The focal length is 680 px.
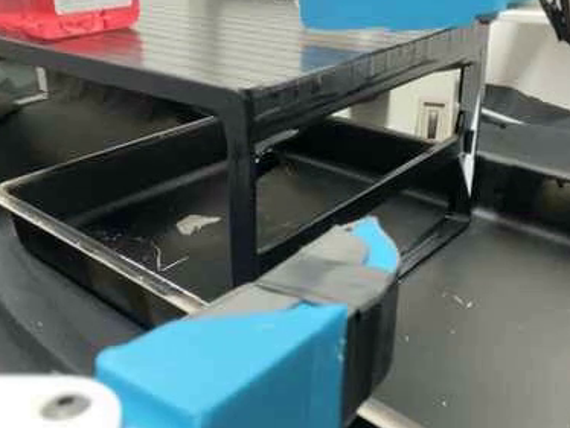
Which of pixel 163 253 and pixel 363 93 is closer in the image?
pixel 363 93

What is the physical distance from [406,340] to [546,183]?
6.74 inches

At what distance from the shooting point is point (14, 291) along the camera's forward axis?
403 millimetres

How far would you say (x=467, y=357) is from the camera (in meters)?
0.360

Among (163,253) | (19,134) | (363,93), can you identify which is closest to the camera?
(363,93)

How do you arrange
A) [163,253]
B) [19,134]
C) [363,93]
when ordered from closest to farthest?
[363,93], [163,253], [19,134]

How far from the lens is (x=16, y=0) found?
0.371 m

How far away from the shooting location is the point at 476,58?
438mm

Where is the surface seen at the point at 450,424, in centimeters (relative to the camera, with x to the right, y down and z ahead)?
(7.4, 9.4, 31.8)

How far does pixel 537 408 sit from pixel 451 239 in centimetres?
15.7

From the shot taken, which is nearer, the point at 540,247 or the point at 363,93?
the point at 363,93

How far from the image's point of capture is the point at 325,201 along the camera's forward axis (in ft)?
1.720

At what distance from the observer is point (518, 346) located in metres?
0.367

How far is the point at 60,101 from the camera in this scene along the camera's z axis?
0.768 metres

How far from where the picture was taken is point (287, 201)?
0.525m

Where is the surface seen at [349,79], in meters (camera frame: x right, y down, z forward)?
(0.031, -0.065, 0.324)

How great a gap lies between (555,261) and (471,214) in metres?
0.074

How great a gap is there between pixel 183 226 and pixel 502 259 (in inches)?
8.59

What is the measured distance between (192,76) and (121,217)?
23.6cm

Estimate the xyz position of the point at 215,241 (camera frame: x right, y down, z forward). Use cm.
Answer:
(-4.8, 1.9, 47.0)

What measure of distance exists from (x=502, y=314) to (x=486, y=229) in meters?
0.103

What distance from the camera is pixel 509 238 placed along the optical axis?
0.469m
